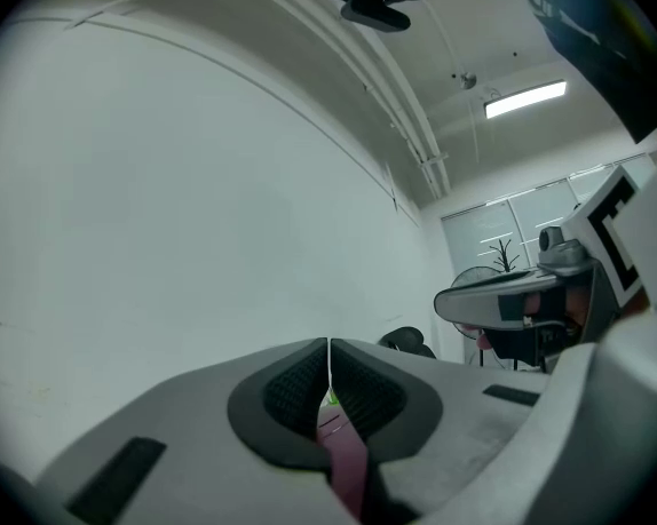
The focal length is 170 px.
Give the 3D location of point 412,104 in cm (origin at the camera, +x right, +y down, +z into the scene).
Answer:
(75.0, -139.3, 110.3)

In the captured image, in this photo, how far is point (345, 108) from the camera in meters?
1.55

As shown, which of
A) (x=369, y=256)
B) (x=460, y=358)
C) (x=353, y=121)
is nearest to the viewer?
(x=369, y=256)

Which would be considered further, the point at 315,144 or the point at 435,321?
the point at 435,321

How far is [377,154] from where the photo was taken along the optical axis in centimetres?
179.3

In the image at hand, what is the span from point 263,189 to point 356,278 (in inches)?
22.13

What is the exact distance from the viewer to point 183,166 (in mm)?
351

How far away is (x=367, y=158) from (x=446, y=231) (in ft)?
6.01

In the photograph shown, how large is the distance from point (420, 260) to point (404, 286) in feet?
2.77

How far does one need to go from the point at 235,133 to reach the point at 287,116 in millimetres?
434

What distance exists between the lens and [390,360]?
7.1 centimetres

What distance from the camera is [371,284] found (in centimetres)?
92.1

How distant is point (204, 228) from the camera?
38.0 cm

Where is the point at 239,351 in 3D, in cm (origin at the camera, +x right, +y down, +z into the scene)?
(-21.8, 22.2, 37.5)

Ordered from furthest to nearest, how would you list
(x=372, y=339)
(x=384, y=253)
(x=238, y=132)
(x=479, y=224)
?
1. (x=479, y=224)
2. (x=384, y=253)
3. (x=372, y=339)
4. (x=238, y=132)

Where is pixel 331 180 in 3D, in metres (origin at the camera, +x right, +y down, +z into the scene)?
(0.016, -0.453, 0.890)

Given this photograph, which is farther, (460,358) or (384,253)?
(460,358)

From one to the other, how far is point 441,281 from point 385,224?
5.469ft

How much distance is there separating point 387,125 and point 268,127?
2.17 m

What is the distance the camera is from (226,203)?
0.44 m

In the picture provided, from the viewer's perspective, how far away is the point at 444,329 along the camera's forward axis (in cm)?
209.3

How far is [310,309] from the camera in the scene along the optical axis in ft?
1.89

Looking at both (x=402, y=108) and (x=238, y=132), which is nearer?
(x=238, y=132)
